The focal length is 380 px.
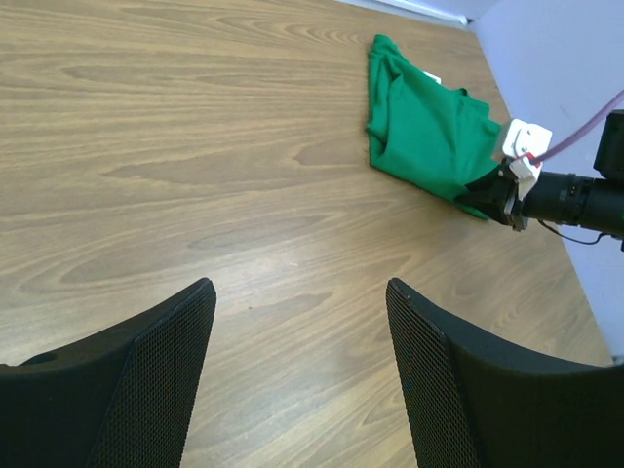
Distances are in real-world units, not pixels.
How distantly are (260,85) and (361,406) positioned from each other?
0.358 meters

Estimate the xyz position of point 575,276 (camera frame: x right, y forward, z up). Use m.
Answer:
(0.499, 0.723, -0.071)

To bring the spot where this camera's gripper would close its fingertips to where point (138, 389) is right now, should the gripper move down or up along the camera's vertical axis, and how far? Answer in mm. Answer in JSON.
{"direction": "down", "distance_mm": 18}

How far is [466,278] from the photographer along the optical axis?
1.744 feet

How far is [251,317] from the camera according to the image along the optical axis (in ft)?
1.123

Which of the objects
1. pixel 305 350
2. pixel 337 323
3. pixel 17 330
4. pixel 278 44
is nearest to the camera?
pixel 17 330

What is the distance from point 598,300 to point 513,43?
529 mm

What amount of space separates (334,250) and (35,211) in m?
0.268

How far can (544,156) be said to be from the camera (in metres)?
0.373

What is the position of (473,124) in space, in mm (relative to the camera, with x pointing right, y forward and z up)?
(266, 638, 194)

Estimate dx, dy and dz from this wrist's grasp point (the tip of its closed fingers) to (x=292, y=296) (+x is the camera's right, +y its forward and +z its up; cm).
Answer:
(-1.5, 22.2, -4.0)

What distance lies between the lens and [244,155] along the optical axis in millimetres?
386

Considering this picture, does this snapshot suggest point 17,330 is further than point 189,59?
No

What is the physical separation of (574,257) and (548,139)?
468 millimetres

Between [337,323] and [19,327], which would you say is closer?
[19,327]

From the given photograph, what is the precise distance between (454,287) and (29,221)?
1.534 ft

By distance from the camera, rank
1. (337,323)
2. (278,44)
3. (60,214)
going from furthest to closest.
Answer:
(278,44)
(337,323)
(60,214)

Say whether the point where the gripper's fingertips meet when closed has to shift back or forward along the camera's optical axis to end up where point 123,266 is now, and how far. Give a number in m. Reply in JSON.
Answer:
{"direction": "forward", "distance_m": 0.146}

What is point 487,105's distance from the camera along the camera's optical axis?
0.664 metres

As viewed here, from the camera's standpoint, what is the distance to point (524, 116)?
76.6 cm

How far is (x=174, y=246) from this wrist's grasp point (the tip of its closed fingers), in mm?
207

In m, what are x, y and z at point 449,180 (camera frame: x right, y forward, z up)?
(0.191, 0.539, 0.083)

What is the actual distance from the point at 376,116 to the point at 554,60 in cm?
45.5

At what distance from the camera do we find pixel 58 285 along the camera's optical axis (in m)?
0.269

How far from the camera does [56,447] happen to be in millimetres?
63

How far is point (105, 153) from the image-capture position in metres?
0.312
